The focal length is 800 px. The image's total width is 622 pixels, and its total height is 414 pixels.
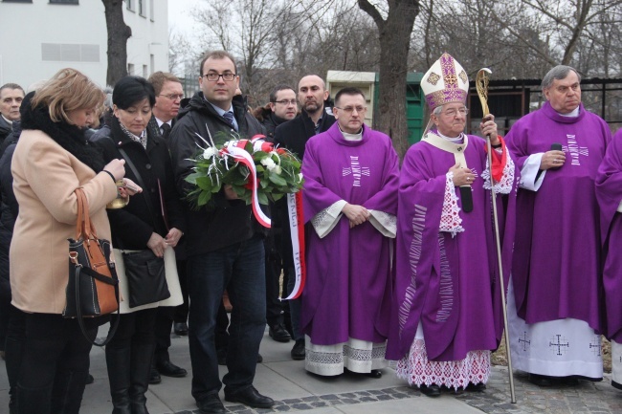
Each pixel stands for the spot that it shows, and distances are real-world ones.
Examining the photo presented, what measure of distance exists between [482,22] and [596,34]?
3664 mm

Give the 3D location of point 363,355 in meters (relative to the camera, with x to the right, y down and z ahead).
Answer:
(0.38, 1.08, 5.81)

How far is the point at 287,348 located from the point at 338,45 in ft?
43.2

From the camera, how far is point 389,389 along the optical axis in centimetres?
568

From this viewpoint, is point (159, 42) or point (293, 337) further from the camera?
point (159, 42)

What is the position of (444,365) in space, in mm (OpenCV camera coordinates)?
(924, 1100, 5520)

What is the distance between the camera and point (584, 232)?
18.8 ft

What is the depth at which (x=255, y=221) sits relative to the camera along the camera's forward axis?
5.17 metres

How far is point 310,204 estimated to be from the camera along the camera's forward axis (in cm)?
582

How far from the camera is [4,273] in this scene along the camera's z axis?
16.3 feet

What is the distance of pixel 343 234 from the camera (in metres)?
5.81

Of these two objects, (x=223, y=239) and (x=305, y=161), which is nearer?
(x=223, y=239)

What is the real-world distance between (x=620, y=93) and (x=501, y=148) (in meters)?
17.4

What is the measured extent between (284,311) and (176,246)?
8.25 ft

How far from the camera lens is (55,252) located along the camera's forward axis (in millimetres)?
3865

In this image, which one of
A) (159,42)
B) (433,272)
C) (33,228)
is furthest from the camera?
(159,42)

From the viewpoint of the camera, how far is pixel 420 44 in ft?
75.9

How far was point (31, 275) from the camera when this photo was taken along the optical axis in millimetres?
3855

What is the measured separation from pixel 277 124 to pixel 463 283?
9.14 ft

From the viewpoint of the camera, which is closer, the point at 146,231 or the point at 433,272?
the point at 146,231

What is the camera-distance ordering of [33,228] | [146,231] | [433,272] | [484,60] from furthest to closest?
[484,60] → [433,272] → [146,231] → [33,228]

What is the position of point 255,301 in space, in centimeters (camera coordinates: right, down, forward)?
(-36, 61, 516)

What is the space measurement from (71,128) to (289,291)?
3.11 m
